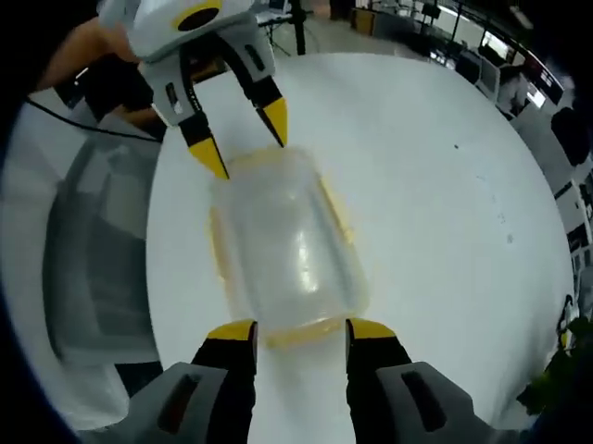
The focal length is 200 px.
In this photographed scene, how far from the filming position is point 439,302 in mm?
185

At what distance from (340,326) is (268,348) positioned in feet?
0.272

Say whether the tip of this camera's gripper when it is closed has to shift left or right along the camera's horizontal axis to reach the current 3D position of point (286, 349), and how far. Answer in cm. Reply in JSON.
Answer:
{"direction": "left", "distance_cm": 2.5}

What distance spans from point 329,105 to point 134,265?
0.454 meters

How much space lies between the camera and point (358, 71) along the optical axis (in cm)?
38.8

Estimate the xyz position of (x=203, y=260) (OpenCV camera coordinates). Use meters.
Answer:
(-0.123, 0.042, 0.227)

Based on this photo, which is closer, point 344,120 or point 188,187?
point 188,187

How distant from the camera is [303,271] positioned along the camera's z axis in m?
0.215

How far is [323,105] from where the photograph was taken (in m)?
0.321

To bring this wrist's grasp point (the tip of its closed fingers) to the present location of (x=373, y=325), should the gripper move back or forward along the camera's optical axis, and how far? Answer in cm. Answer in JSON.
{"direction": "back", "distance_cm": 3.7}

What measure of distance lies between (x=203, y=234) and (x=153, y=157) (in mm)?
261

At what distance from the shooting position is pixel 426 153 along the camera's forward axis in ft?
0.881

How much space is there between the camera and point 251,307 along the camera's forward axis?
0.669 ft

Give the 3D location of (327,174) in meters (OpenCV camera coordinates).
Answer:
(0.038, -0.073, 0.260)

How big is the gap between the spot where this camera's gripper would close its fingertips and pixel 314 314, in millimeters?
79

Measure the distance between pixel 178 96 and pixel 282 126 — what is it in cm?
9.3

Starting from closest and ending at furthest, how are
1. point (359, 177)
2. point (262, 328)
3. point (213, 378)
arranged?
point (213, 378) < point (262, 328) < point (359, 177)

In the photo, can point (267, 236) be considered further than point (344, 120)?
No

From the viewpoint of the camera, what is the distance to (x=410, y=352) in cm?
16.8

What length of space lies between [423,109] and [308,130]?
0.291m

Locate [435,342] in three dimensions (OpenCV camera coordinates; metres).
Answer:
(0.168, 0.142, 0.167)

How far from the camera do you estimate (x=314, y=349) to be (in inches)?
7.19

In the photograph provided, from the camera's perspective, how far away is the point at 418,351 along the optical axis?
0.548 feet

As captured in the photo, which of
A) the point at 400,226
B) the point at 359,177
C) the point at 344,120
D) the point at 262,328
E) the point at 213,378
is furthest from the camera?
the point at 344,120

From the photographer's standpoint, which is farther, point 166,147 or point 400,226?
point 166,147

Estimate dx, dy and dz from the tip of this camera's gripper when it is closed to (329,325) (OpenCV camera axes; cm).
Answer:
(2.1, 5.0, 6.4)

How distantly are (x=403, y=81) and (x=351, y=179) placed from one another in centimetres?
41.8
